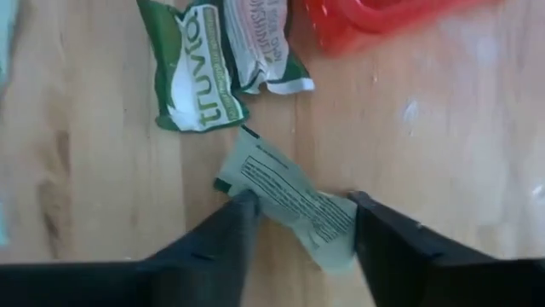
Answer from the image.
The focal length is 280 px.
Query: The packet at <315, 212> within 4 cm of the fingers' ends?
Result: Yes.
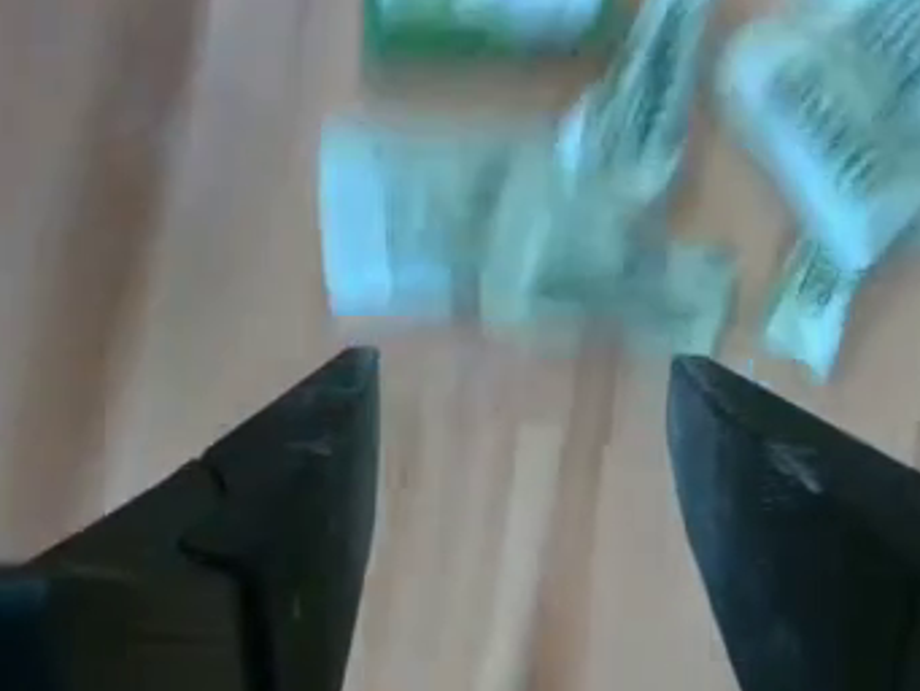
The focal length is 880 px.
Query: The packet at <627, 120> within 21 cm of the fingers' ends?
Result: Yes.
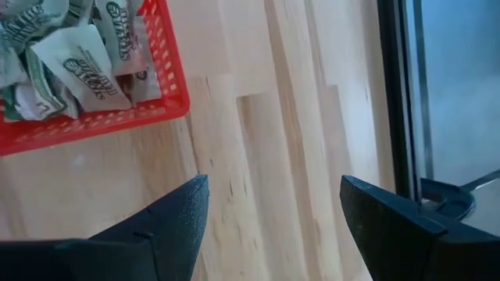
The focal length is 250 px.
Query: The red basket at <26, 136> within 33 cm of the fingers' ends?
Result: Yes.
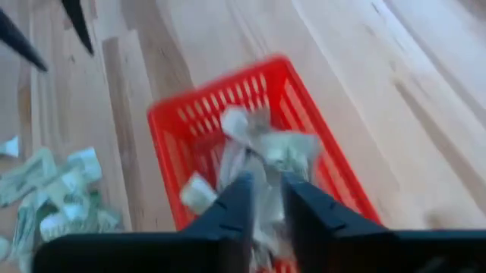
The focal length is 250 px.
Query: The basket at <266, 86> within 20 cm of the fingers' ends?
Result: Yes.
